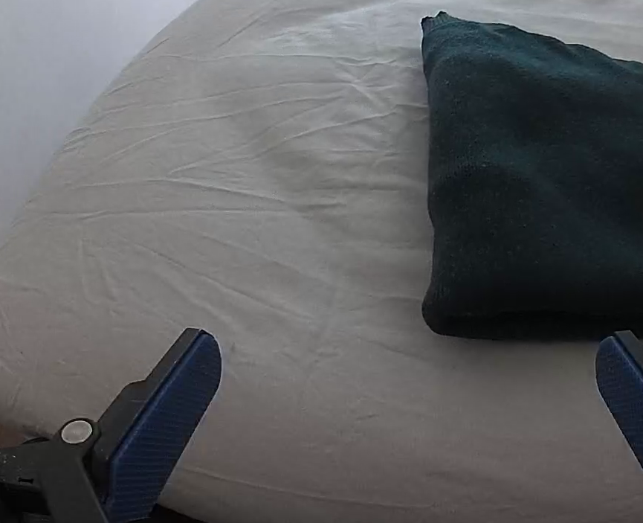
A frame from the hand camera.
Looking at this photo, is the bed at [273, 140] farther from the camera than the dark green garment at [577, 184]? Reply YES or NO.
YES.
Please identify which of the surface at [340, 228] and the surface at [458, 72] is nearest the camera.
surface at [340, 228]
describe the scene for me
A folded dark green cloth item sits at the upper right on a wrinkled, light-coloured sheet that looks like it covers a bed. Two gripper fingers with blue ribbed pads show at the lower left and right edges. A plain pale area is visible in the top left corner.
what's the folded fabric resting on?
A wrinkled light-coloured sheet.
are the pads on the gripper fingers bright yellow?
No, they're blue.
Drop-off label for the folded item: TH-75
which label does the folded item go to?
TH-75
